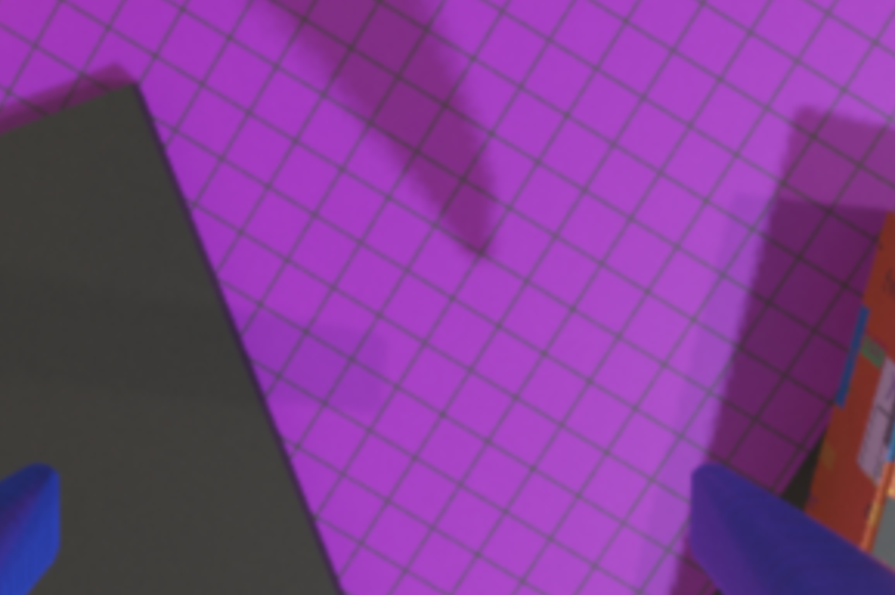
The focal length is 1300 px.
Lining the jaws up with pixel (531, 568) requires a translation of 2.3 cm to the right and 2.6 cm down.
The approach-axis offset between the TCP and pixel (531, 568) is 4.5 cm.
